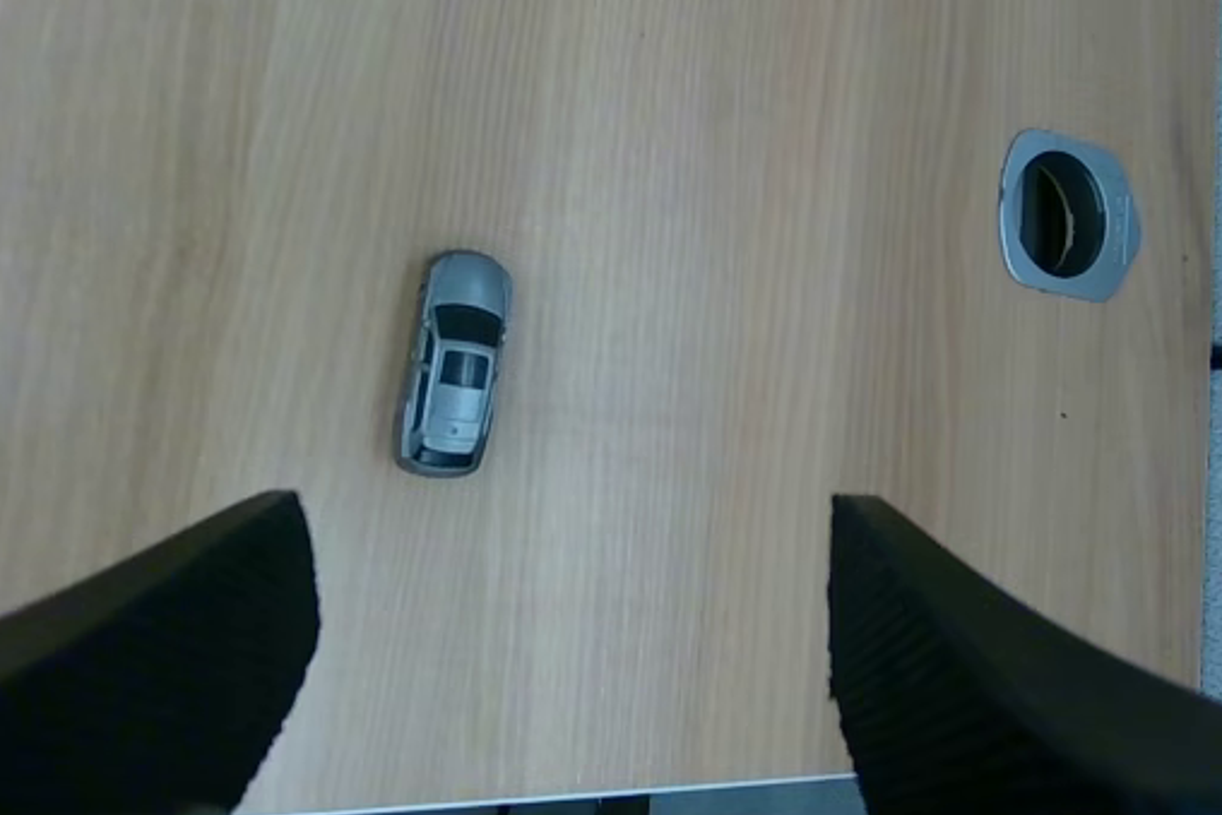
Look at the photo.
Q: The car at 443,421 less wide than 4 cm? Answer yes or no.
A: Yes
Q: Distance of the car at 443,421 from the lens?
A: Approximately 27 cm.
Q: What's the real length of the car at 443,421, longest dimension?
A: Somewhere around 7 cm.
